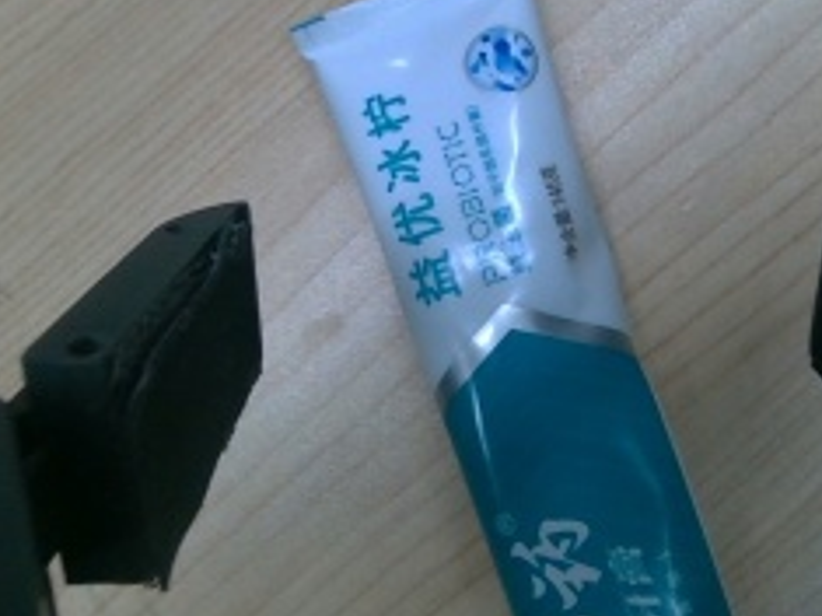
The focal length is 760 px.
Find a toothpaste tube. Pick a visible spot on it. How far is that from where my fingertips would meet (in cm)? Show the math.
Where the fingertips would meet: at (524, 246), depth ≈ 11.2 cm
Toothpaste tube: at (431, 61), depth ≈ 13.2 cm
Ahead = object depth - fingertip depth = 13.2 - 11.2 = 2.0 cm
Right of the fingertips ≈ -1.4 cm
Down from the fingertips ≈ -3.1 cm
Total distance = √(ahead² + right² + down²) = √(2.0² + (-1.4)² + (-3.1)²) = 3.9 cm
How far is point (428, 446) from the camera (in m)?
0.143
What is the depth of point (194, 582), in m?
0.150
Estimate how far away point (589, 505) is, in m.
0.118
